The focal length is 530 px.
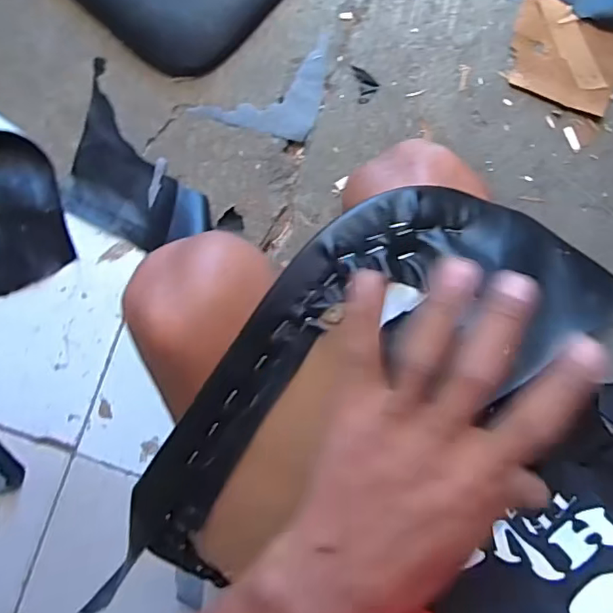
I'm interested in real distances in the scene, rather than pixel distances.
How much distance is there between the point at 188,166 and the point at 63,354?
0.287 metres

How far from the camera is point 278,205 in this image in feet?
2.351

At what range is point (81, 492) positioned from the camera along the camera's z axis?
811 millimetres

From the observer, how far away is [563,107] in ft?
2.018

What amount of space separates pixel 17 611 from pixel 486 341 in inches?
31.81

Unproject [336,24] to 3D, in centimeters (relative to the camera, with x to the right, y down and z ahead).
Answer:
(4.0, -37.5, 64.7)

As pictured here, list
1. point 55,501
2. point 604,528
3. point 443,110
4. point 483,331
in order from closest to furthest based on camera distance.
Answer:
1. point 483,331
2. point 604,528
3. point 443,110
4. point 55,501

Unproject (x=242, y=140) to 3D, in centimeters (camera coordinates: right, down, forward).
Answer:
(-8.2, -22.8, 70.4)

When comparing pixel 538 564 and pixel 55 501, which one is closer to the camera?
pixel 538 564

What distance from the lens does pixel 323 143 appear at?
688mm

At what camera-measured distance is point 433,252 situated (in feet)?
1.153

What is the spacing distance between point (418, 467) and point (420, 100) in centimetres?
52.9

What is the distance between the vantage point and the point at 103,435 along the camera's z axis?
786 mm

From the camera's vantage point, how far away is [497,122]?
64.1cm

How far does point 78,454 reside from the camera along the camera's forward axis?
795 millimetres

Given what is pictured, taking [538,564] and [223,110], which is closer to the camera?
[538,564]

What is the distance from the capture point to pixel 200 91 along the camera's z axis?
0.701 m

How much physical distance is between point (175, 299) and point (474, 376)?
208 millimetres

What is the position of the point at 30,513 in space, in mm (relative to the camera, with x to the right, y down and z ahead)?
(-334, 240, 822)

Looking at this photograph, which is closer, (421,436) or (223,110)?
(421,436)

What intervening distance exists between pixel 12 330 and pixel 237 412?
1.688ft

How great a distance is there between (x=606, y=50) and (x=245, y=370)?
1.968 ft

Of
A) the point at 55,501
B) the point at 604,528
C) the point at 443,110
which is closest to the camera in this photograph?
the point at 604,528
